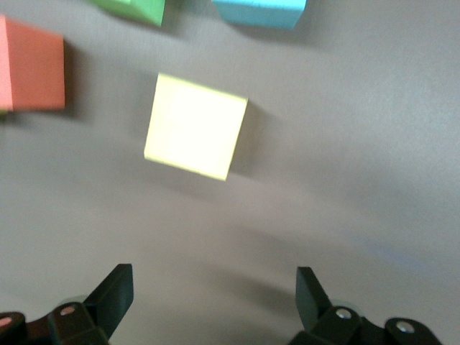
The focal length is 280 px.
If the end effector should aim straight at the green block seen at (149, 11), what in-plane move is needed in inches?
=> The offset is 2 inches left and 7 inches up.
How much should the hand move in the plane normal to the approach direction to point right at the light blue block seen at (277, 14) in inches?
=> 2 inches right and 7 inches up, roughly.
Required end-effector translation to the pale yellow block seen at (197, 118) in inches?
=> You'd move 1 inch left, 4 inches up and 2 inches forward.
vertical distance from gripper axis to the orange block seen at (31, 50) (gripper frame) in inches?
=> Jog 6 inches up.
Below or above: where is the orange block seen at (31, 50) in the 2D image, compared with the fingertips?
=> The orange block seen at (31, 50) appears above the fingertips in the 2D image.
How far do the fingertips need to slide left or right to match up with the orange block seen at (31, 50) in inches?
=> 6 inches left.
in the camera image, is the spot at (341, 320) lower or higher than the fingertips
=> The spot at (341, 320) is lower in the camera image.
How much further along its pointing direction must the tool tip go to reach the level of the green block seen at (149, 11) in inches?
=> That'd be 2 inches.
